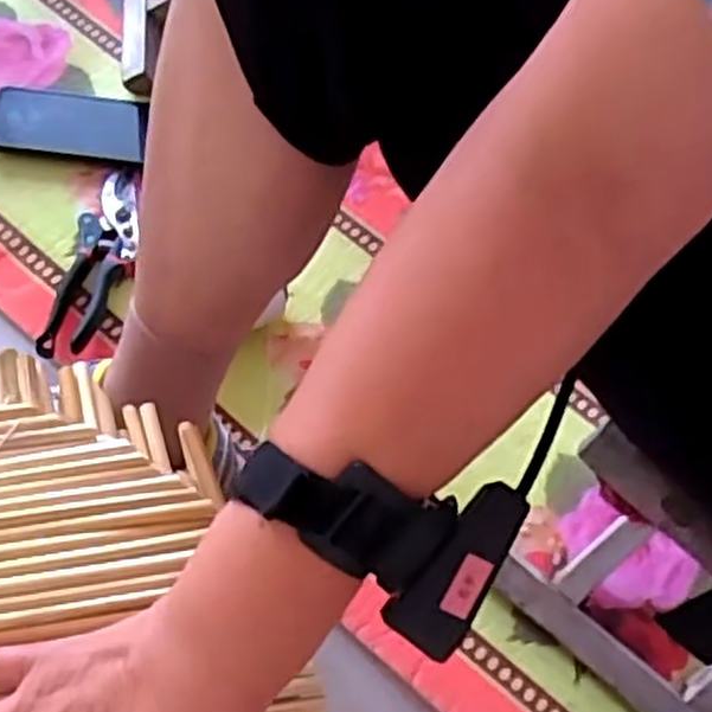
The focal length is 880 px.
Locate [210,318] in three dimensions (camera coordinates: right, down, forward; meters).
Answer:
(-0.086, -0.021, 0.504)

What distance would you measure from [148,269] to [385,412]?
24.2 cm

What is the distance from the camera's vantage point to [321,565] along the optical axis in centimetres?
31.9

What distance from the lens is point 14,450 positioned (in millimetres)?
397

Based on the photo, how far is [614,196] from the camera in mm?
302

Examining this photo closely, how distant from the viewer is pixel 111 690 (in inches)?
12.77

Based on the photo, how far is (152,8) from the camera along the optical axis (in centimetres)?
84.1

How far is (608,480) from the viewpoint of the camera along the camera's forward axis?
54.9 cm

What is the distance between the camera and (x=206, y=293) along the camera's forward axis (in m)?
0.495

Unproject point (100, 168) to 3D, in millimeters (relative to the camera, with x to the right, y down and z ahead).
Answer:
(-232, -166, 778)

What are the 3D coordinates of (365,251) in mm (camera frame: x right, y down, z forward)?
(2, -89, 808)

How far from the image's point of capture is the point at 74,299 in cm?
71.2

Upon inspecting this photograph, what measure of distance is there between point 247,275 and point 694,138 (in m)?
0.255

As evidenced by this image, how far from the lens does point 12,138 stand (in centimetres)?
75.5
